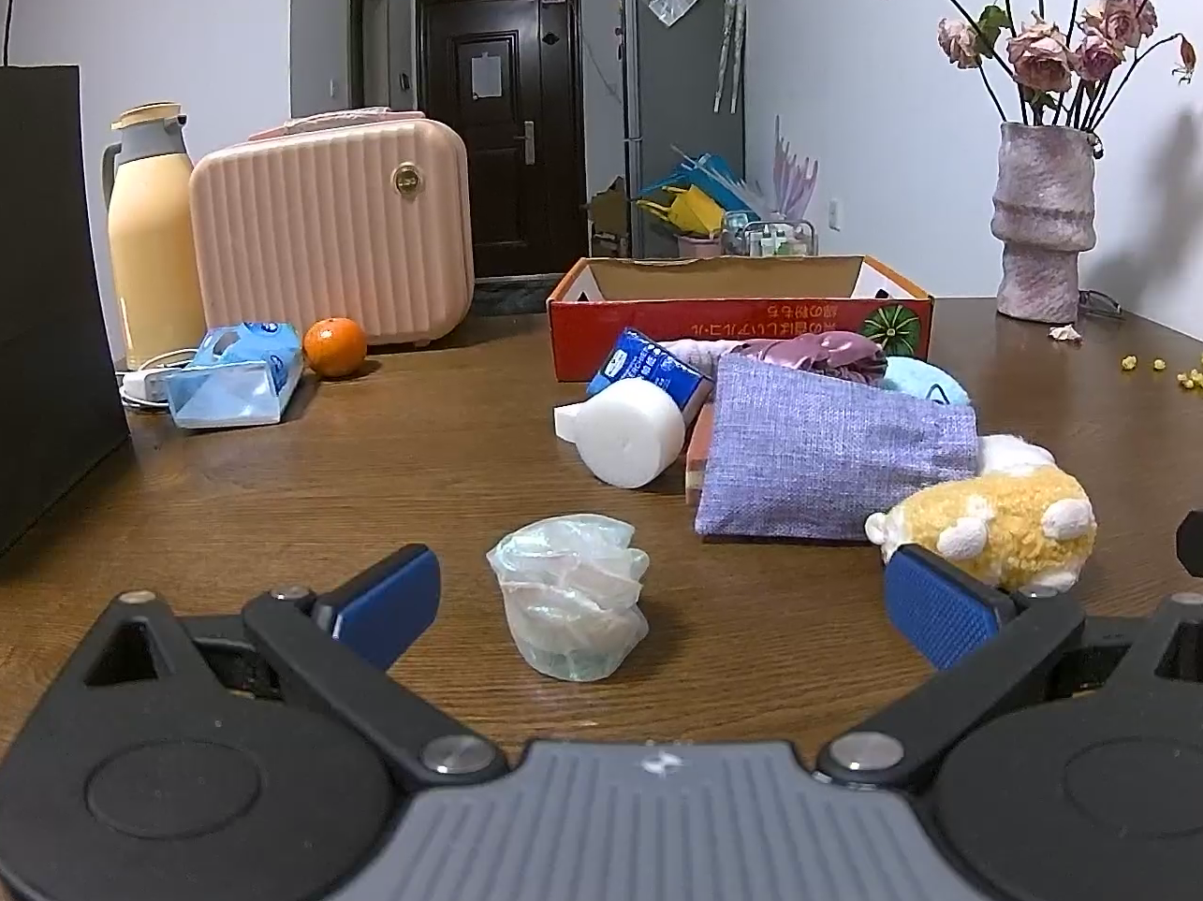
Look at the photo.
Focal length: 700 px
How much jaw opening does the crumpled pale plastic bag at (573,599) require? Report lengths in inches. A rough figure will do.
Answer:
About 2 inches.
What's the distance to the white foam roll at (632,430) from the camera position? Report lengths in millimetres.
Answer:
Its depth is about 403 millimetres.
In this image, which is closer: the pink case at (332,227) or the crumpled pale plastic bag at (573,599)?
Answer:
The crumpled pale plastic bag, it seems.
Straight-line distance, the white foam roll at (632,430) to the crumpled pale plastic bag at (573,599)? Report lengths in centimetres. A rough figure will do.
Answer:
16 centimetres or so.
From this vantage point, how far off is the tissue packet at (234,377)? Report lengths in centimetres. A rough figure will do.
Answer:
About 50 centimetres from the camera.
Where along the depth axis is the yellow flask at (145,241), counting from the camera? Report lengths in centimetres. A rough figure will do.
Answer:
The camera is 62 centimetres from the yellow flask at (145,241).
